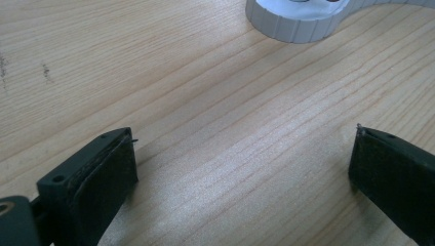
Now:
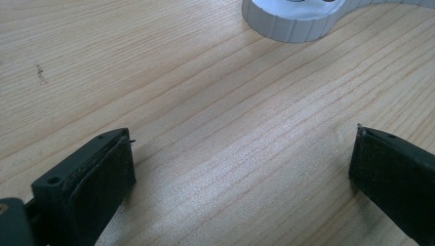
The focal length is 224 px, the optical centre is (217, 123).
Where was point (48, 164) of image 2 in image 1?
[54, 162]
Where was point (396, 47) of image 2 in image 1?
[400, 48]
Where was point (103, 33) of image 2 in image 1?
[108, 33]
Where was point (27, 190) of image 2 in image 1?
[33, 188]
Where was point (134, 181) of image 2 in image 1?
[137, 181]
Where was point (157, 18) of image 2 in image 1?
[162, 19]
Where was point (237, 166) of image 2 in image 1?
[241, 165]
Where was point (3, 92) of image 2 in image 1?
[10, 91]
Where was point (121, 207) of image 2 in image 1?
[125, 206]
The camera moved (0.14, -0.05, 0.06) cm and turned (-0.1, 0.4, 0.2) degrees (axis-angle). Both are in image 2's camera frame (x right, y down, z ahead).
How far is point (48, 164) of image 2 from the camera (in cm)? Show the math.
Match in image 1: (54, 162)
Lens distortion: small
Corrected for the turn = (54, 162) rotated by (0.1, -0.4, -0.2) degrees = (52, 162)
Parallax in x = 52 − 48 = 4 px, too small to triangulate
Estimated depth ≈ 9.7 cm
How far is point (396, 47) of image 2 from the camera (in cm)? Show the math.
Match in image 1: (400, 48)
Lens distortion: small
Corrected for the turn = (400, 48) rotated by (0.1, -0.4, -0.2) degrees = (397, 47)
Parallax in x = 397 − 396 = 1 px, too small to triangulate
Estimated depth ≈ 12.6 cm
